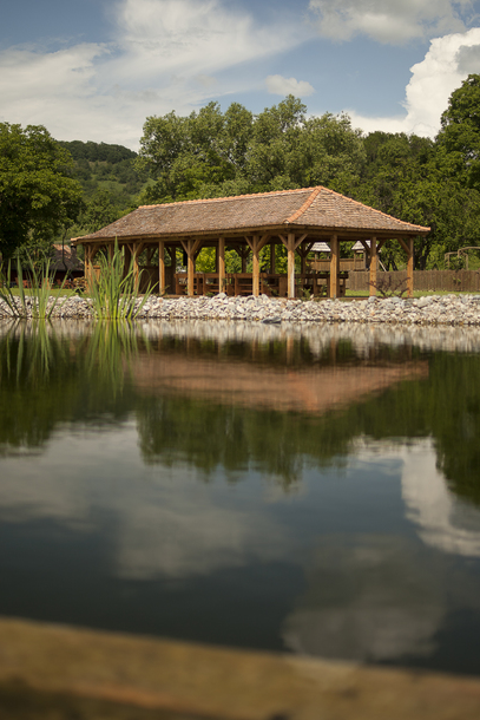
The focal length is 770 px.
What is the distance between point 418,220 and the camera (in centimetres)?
4087

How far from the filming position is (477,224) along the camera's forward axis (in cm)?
3845

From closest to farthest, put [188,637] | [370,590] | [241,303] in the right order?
[188,637] < [370,590] < [241,303]

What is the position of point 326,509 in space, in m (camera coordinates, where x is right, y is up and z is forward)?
(0.45, -0.78, 4.14)

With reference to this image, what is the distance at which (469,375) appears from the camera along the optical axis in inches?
384

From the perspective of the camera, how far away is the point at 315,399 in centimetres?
771

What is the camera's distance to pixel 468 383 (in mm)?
9056

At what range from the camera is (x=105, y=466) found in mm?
5022

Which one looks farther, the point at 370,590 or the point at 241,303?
the point at 241,303

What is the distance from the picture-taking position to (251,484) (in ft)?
15.2

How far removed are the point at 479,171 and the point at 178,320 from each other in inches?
1599

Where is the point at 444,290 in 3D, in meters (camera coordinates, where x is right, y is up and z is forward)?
(9.17, 3.12, 34.79)

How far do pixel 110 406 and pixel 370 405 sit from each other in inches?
97.8

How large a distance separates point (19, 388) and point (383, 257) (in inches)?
1649

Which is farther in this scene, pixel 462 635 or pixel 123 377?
pixel 123 377

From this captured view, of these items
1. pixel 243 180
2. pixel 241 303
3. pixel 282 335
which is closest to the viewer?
pixel 282 335

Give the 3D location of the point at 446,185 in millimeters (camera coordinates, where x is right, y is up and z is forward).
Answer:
(10833, 9133, 40201)

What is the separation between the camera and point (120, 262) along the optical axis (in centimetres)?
2367

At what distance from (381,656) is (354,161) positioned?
2241 inches

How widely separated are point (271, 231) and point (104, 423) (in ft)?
68.0

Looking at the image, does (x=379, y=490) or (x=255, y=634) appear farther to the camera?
(x=379, y=490)

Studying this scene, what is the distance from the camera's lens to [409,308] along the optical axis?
23516mm

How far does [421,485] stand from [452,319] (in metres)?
18.2
